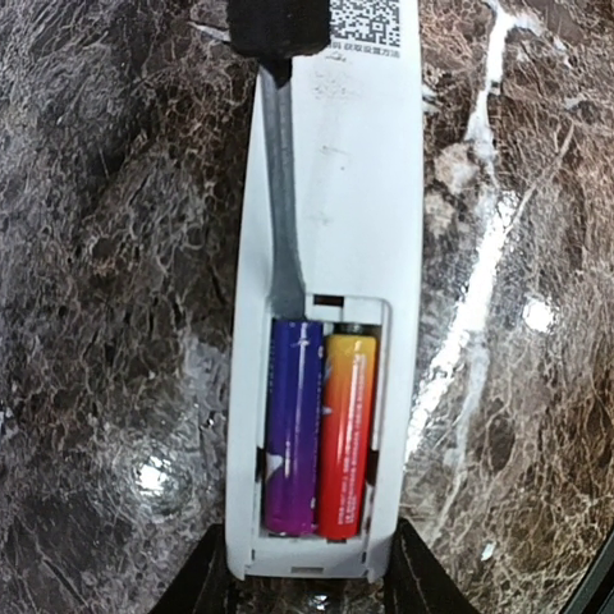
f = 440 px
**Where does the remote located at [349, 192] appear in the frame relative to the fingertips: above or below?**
above

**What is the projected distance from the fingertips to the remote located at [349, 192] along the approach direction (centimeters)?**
2.0

